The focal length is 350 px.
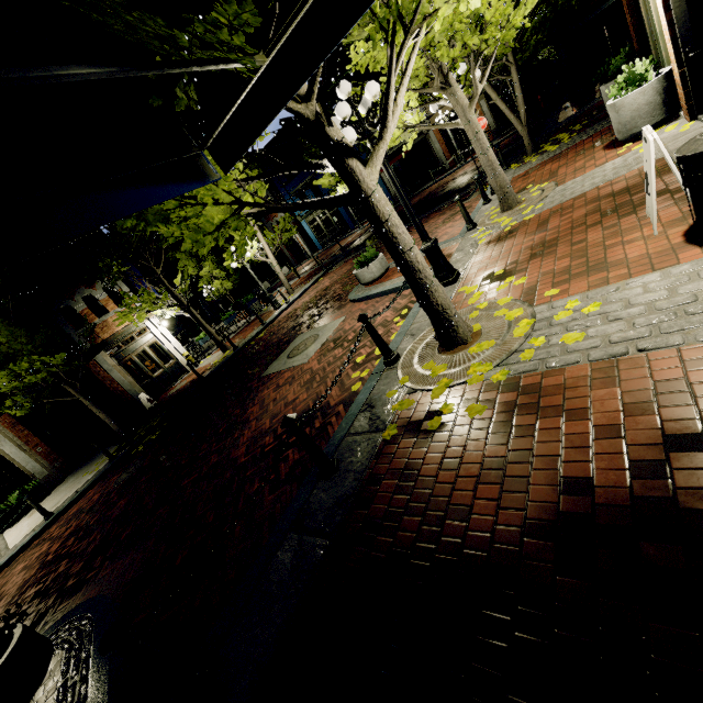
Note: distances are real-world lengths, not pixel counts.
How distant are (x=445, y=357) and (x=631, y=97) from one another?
679 centimetres

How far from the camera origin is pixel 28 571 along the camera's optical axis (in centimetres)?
762

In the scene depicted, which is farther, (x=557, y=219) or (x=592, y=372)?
(x=557, y=219)

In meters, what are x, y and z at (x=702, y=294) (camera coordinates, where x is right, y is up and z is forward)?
(2.90, 0.47, 2.91)

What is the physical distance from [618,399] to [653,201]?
266 cm

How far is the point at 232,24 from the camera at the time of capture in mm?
2047

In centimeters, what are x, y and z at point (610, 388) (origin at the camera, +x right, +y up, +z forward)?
(200, -28, 272)

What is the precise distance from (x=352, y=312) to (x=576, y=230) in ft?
18.0

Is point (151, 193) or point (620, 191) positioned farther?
point (620, 191)

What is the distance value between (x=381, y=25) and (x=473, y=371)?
3.14 meters

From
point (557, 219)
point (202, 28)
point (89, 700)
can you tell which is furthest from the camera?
point (557, 219)

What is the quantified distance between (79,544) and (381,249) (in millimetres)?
13533

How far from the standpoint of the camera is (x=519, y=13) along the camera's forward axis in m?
6.20

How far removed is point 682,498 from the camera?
1.90 m

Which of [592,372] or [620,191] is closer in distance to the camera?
[592,372]

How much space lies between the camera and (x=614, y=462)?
2246 millimetres

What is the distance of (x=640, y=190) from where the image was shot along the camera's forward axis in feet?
17.1

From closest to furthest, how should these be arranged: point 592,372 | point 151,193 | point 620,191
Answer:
point 151,193, point 592,372, point 620,191

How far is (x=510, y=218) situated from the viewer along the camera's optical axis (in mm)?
7672

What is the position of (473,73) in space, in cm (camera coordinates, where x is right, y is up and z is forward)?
(232, 527, 665)

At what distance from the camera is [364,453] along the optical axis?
383 centimetres

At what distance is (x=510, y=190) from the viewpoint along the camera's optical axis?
8062 mm

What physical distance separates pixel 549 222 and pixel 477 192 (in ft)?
26.0
